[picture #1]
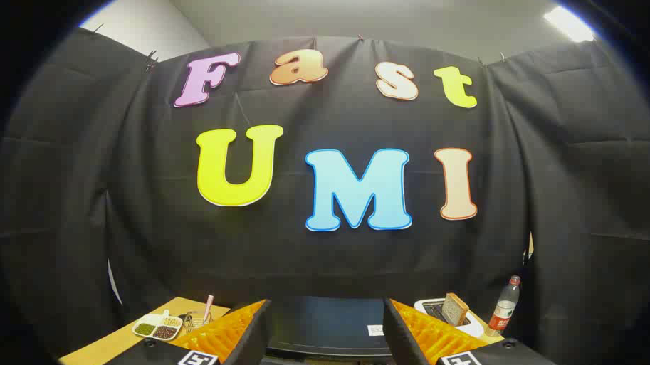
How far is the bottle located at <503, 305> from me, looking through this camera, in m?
0.403 meters.
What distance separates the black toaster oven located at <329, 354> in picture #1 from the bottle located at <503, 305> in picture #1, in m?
0.543 meters.
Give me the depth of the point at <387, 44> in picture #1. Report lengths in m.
0.863 meters.
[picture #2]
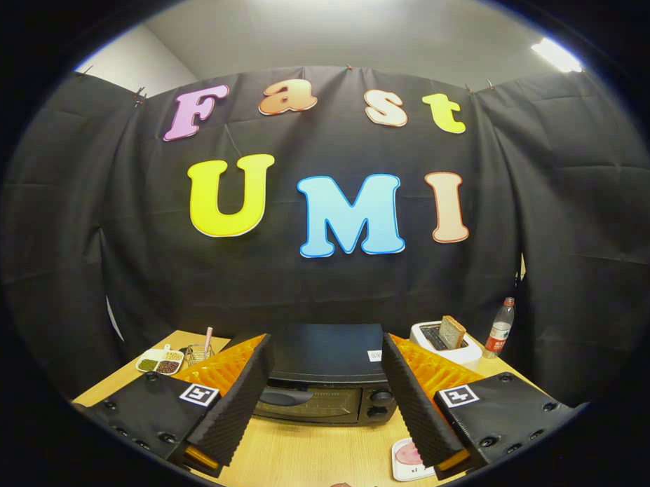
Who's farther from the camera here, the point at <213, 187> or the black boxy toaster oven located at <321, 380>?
The point at <213, 187>.
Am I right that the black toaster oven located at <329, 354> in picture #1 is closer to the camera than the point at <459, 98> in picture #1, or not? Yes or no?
Yes.
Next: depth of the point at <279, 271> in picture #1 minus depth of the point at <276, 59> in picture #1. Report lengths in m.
-0.116 meters.
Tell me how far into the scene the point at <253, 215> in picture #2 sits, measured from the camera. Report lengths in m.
0.705 meters.
